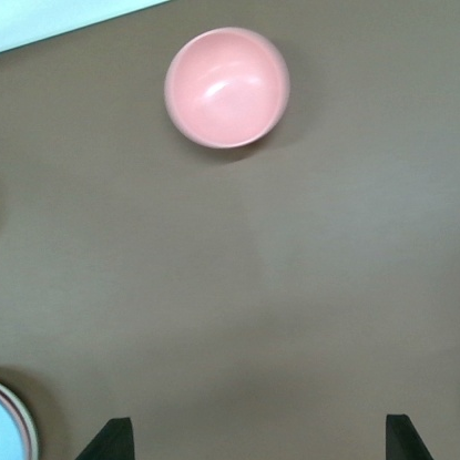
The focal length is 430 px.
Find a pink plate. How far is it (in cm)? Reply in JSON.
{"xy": [227, 77], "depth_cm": 52.5}
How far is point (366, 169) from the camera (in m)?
0.537
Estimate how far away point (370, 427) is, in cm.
54.6
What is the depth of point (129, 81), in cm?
55.3
